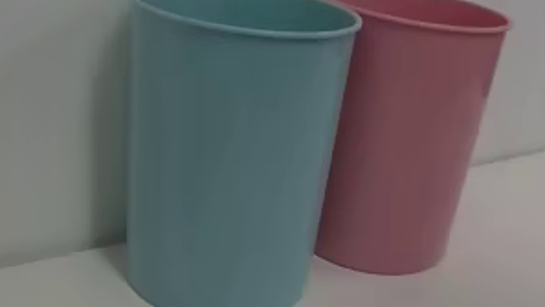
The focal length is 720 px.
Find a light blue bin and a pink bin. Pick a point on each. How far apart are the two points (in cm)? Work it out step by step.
Light blue bin: at (233, 122), depth ≈ 46.7 cm
Pink bin: at (417, 89), depth ≈ 56.4 cm
Offset across the image ≈ 13.9 cm
Depth offset = 56.4 - 46.7 = 9.7 cm
Straight-line distance = sqrt(offset across the image^2 + depth offset^2) = sqrt(13.9^2 + 9.7^2) = 16.9 cm
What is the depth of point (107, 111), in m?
0.569
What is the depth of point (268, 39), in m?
0.441
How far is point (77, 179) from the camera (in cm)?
57.9
